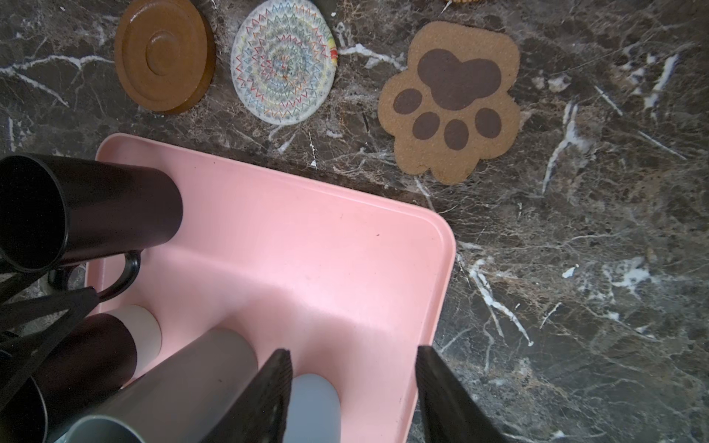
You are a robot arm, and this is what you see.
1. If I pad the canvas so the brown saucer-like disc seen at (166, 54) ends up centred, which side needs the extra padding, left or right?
left
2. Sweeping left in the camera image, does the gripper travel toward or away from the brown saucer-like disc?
toward
